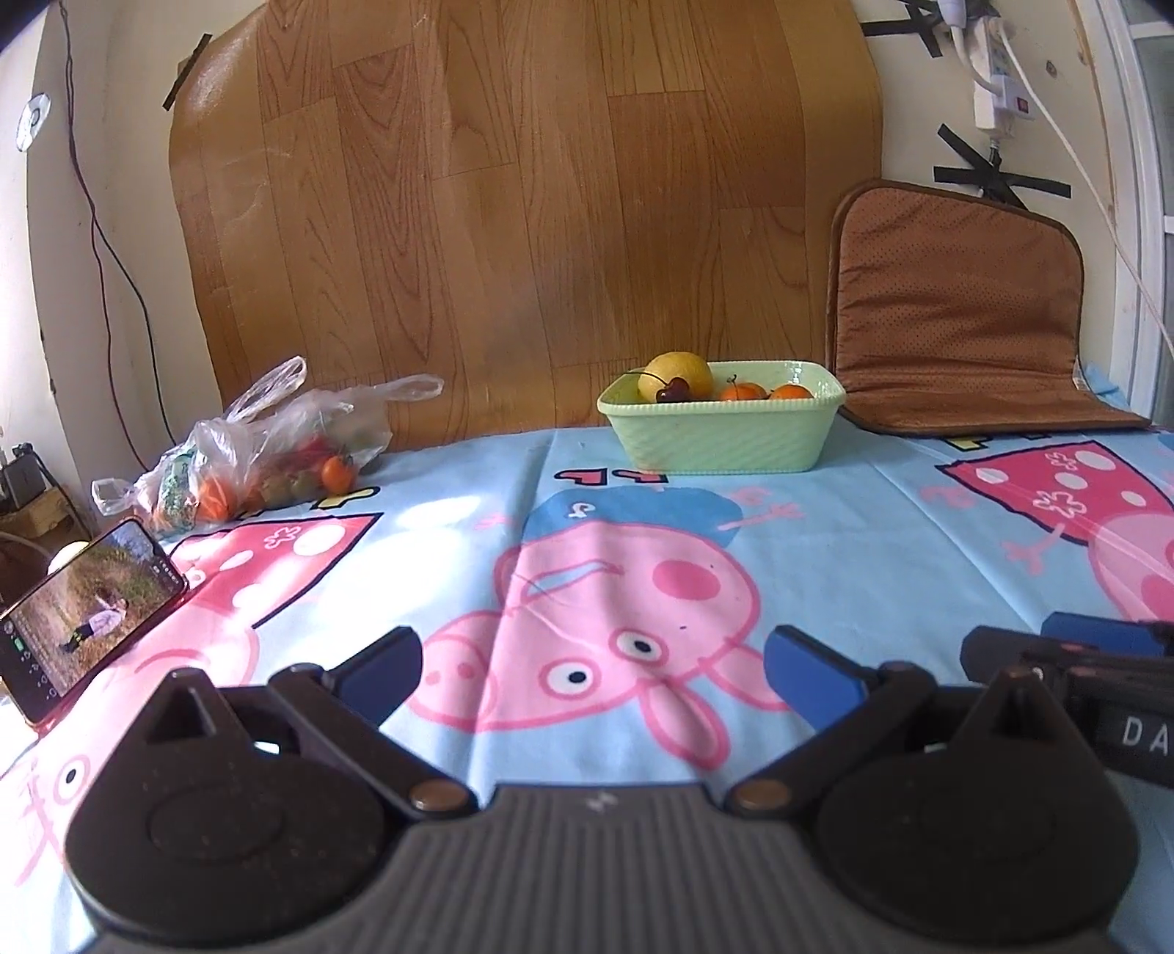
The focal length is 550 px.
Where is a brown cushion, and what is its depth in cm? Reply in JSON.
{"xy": [955, 296], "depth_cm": 46.0}
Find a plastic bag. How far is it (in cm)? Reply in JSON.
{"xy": [242, 461], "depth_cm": 39.0}
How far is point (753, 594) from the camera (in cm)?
24.4
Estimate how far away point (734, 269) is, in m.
0.49
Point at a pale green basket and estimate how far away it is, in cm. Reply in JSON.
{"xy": [698, 435], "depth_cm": 35.3}
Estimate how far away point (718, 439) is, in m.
0.35
